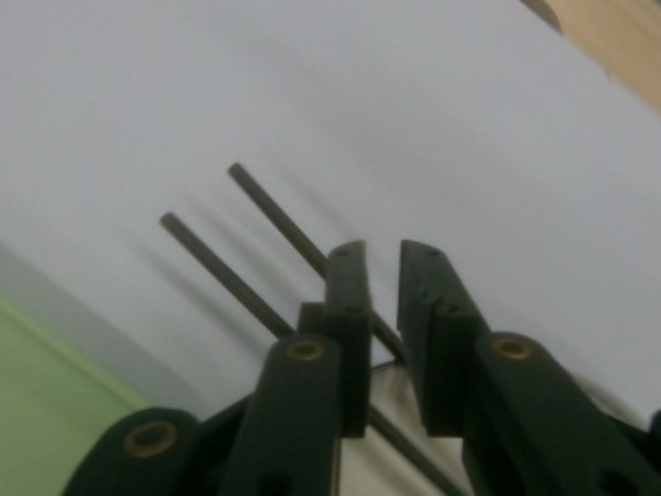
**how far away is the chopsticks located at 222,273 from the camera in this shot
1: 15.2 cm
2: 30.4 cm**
1

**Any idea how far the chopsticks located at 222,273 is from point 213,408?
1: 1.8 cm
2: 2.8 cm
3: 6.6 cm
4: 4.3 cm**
4

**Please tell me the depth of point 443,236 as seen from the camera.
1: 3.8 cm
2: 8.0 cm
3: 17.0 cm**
3

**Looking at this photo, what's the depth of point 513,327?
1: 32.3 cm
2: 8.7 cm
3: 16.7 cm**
3

